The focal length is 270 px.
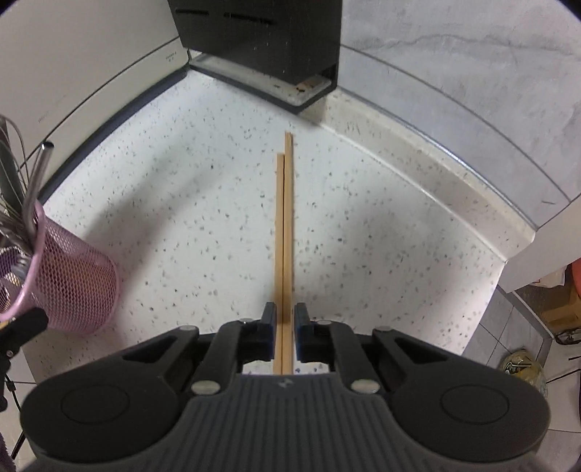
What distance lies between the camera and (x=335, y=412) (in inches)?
2.00

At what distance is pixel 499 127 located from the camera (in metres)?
0.127

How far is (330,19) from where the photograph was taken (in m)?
0.141

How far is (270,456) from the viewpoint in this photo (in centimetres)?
3.9

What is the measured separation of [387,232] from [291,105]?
0.410 feet

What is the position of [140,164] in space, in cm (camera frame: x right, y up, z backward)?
(-15.4, 8.5, -24.9)

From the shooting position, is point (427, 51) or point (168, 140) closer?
point (427, 51)

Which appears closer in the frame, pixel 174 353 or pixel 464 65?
pixel 174 353

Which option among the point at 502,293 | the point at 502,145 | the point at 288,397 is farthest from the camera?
the point at 502,293

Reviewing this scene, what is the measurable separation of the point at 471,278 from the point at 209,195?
230mm

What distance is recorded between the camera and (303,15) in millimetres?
125

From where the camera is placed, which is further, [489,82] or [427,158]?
[427,158]

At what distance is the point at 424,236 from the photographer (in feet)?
0.647

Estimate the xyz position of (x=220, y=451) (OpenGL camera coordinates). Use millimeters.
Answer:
(-12, -39, -39)

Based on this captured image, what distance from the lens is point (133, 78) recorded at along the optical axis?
25.2 centimetres

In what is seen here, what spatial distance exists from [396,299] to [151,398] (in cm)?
17.2

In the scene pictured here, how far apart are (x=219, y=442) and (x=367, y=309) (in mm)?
156

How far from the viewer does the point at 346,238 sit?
202 mm

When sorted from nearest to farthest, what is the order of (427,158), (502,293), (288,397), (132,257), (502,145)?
(288,397)
(502,145)
(427,158)
(132,257)
(502,293)

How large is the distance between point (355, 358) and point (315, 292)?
0.117m

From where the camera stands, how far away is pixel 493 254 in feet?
0.611

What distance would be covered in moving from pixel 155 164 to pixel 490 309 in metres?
1.234

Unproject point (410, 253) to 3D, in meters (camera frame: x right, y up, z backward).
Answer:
(0.095, -0.007, -0.193)
